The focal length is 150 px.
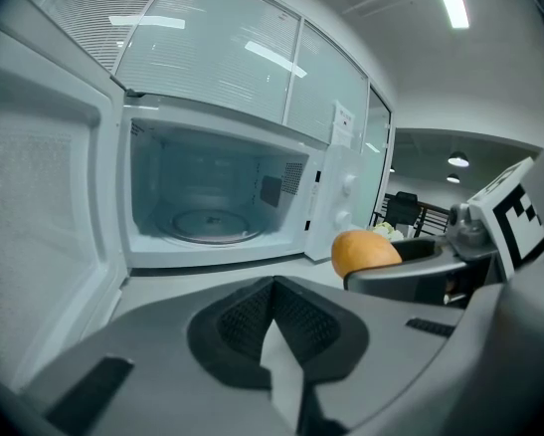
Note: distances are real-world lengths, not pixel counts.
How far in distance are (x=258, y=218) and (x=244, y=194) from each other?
0.130 m

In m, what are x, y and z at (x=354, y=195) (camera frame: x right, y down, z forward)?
(0.178, -0.046, 0.297)

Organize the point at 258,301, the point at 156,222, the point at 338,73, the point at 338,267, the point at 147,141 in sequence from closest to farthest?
1. the point at 258,301
2. the point at 338,267
3. the point at 147,141
4. the point at 156,222
5. the point at 338,73

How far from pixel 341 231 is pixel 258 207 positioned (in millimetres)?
243

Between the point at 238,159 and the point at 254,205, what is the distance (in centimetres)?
15.6

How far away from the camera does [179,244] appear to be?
8.62 inches

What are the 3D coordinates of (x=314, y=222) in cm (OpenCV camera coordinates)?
(8.8, 1.0, 30.4)

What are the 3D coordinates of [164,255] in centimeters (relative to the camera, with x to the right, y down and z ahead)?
(-15.6, 5.7, 19.1)

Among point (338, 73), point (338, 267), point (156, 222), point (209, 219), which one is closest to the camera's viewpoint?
point (338, 267)

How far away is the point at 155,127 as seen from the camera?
164mm

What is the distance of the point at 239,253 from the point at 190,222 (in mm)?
140

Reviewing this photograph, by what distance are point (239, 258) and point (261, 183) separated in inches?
9.69

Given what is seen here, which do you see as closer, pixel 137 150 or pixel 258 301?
pixel 258 301

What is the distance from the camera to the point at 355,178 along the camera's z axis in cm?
27.3

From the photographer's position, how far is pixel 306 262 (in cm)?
32.6

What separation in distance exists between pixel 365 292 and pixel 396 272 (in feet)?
0.089

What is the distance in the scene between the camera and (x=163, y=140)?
28.4 cm

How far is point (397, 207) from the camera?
180.9 cm

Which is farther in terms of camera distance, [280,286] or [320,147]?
[320,147]

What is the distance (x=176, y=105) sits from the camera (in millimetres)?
135

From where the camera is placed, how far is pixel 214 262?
23.4cm

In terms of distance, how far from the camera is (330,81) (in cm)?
96.4

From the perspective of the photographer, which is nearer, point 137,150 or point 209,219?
point 137,150
